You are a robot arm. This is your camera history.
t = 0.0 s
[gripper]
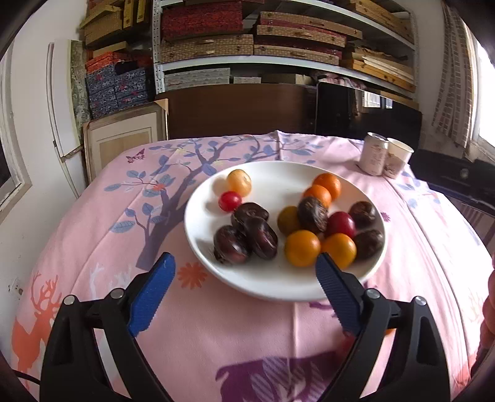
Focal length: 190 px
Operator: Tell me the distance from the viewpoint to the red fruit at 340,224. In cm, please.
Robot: 19.1
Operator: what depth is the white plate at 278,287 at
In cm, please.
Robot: 16.1
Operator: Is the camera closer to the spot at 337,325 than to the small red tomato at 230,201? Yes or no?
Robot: Yes.
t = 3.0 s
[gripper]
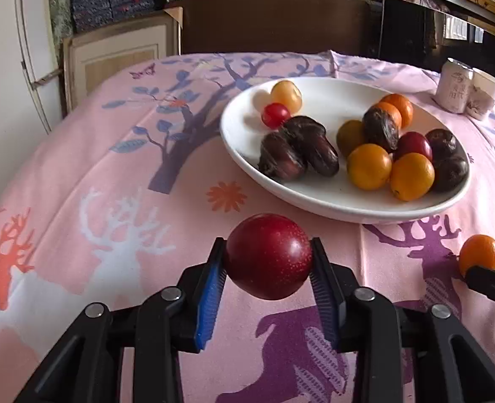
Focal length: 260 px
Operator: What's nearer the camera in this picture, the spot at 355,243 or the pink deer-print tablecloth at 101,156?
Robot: spot at 355,243
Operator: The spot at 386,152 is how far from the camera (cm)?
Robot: 19.6
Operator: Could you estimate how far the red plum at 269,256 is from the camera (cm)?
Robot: 9.8
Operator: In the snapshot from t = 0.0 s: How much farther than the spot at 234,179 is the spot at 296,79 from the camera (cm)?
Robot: 67.7
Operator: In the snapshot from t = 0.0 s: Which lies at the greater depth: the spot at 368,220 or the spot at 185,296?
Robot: spot at 368,220
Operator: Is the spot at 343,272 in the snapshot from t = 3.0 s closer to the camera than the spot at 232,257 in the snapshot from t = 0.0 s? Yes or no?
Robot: Yes.
